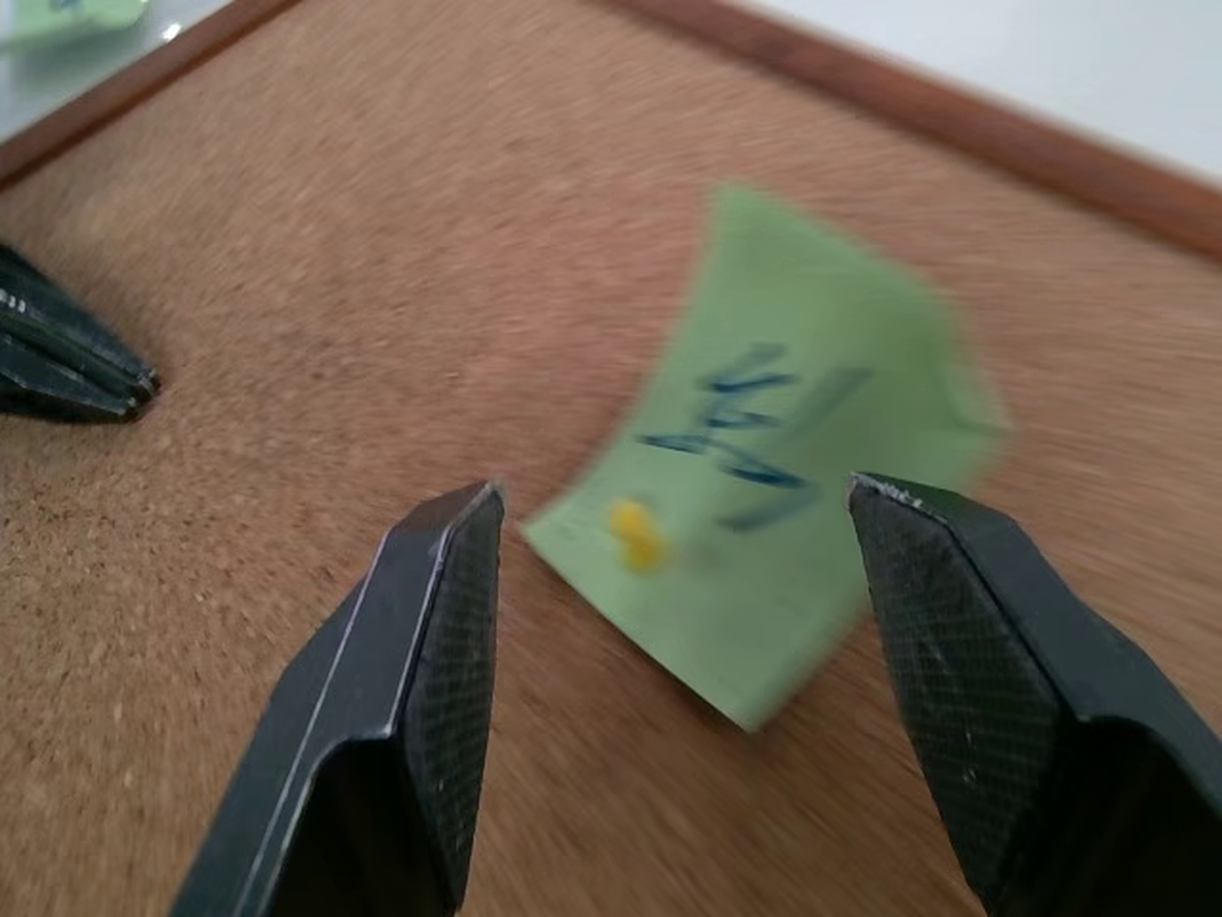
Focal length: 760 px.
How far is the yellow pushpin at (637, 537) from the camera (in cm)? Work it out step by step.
True size ≈ 1.4 cm
Opposite edges: (619, 500), (653, 569)
Size in pixels = √((653 - 619)² + (569 - 500)²) = 77 px
Distance = focal length · true size / size in pixels = 760 · 1.4 / 77 = 13.8 cm
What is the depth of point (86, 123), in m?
0.23
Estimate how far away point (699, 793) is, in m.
0.11
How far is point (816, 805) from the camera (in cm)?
10.7
